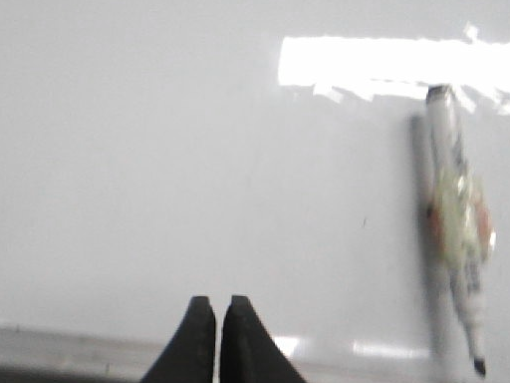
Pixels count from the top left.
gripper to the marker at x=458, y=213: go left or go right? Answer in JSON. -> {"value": "right"}
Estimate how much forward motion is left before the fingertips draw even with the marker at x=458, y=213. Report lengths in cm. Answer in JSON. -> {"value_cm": 12.8}
